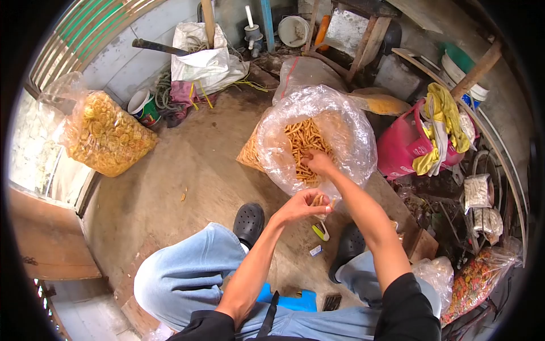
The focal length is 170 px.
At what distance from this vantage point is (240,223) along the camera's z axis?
2.130ft

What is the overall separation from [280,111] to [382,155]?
50.2cm

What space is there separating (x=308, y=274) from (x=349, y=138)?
563mm

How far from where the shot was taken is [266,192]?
75.6cm

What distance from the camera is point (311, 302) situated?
21.24 inches

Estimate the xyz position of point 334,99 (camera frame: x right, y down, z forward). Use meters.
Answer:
(0.173, -0.226, 0.448)

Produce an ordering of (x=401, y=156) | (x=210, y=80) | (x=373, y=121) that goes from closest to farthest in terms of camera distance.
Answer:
(x=401, y=156) < (x=373, y=121) < (x=210, y=80)

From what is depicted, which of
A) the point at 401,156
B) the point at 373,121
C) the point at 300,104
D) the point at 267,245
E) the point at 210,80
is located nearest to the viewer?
the point at 267,245

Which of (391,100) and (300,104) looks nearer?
(300,104)

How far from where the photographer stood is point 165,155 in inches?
32.09

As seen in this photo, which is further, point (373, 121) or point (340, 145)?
point (373, 121)

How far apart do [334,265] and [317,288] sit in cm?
13.9

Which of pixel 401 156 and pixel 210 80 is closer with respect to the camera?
pixel 401 156

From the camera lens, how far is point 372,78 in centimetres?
100.1

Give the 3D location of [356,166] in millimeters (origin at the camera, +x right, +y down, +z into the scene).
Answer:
(261, -34, 512)

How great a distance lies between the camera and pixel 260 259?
0.358 metres

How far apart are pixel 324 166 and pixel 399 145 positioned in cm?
32.3

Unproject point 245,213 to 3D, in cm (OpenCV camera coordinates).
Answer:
(-11.3, 13.9, 65.6)

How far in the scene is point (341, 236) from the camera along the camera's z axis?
2.180 ft

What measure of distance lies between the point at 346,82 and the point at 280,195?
689 mm

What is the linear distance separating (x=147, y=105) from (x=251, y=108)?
2.033 ft

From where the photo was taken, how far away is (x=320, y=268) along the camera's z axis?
657 millimetres

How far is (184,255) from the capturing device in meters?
0.324
